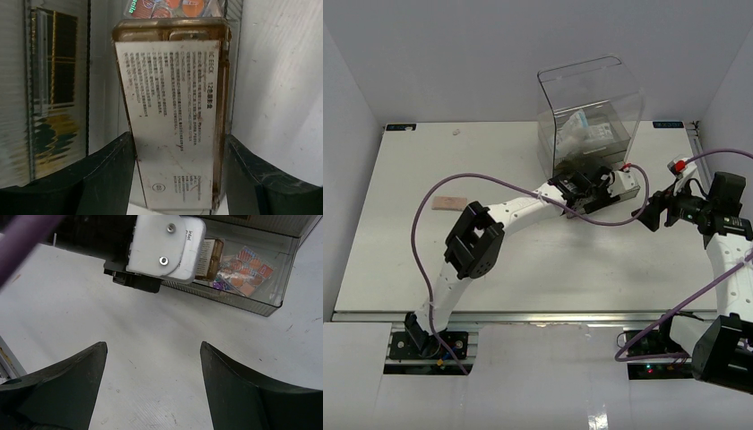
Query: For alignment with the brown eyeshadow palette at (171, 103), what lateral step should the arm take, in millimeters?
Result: Left 3 mm
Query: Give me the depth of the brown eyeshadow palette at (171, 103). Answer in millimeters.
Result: 124 mm
